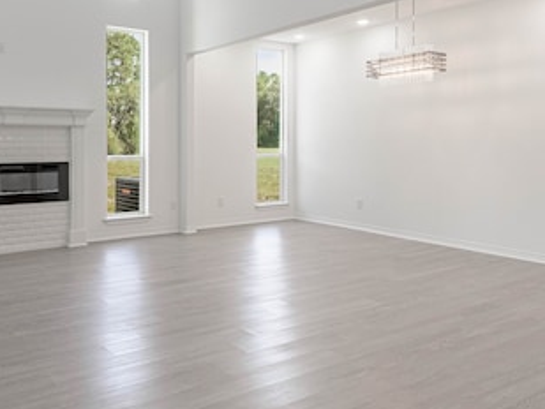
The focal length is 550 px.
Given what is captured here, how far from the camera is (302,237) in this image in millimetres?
7098

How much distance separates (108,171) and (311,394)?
4.81 m

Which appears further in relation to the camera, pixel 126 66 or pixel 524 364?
pixel 126 66

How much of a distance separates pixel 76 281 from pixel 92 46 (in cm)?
314

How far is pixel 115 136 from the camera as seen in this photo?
6.79 m

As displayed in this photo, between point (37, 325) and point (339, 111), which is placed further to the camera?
point (339, 111)

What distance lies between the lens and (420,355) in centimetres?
328

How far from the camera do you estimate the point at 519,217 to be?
6.08 metres

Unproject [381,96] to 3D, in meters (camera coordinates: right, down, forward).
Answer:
(1.42, -1.46, 7.37)

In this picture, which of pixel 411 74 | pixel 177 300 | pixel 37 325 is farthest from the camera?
pixel 411 74

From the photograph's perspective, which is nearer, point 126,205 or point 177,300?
point 177,300

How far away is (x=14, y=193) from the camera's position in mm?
5875

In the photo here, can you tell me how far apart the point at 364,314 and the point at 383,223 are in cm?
365

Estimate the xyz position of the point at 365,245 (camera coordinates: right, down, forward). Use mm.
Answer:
(1039, 451, 6558)

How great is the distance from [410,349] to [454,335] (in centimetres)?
42

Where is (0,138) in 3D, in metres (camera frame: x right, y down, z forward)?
(-3.02, -0.73, 5.73)

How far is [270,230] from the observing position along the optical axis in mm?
7667

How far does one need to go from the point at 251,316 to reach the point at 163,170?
377 cm

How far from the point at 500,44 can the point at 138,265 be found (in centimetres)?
447

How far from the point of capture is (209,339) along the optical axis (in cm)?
340

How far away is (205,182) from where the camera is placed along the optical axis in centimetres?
771

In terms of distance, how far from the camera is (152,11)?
22.6ft

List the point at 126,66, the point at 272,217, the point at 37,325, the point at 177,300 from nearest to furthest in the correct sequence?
the point at 37,325 → the point at 177,300 → the point at 126,66 → the point at 272,217
